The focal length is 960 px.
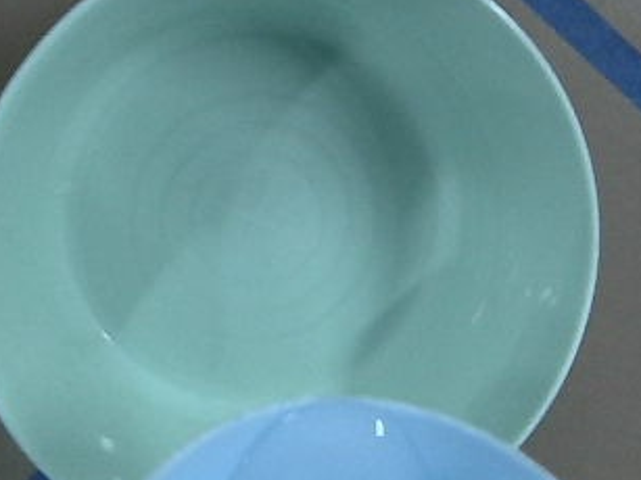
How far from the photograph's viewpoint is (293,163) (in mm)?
214

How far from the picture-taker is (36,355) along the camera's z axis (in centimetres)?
18.6

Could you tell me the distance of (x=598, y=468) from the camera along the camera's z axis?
247mm

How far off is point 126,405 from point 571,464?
0.112 meters

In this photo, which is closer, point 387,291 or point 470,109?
point 470,109

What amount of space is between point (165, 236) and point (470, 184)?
6.8 cm

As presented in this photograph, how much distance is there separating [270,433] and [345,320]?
8.0 centimetres

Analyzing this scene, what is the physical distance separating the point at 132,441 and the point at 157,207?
0.050 m

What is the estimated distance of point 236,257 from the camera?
21.5 centimetres

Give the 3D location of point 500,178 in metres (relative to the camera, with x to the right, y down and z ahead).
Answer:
(0.037, -0.013, 0.203)

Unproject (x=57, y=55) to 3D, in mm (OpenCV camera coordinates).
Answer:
(-46, -32, 163)

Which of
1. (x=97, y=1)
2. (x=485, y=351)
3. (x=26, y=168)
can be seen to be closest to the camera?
(x=97, y=1)

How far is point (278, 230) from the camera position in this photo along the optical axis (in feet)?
0.710

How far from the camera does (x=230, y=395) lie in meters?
0.218

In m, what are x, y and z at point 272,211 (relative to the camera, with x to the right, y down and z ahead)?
(-0.011, -0.006, 0.215)

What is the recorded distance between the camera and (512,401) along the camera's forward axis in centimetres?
19.7

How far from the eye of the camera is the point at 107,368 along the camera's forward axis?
20.8 cm

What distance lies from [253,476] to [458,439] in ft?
0.101

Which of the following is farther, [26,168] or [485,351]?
[485,351]

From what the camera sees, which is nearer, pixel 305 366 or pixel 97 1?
pixel 97 1

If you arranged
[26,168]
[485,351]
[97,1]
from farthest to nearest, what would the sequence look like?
[485,351]
[26,168]
[97,1]

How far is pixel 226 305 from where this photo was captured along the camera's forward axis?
0.710 ft

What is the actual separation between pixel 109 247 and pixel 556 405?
11.6 cm
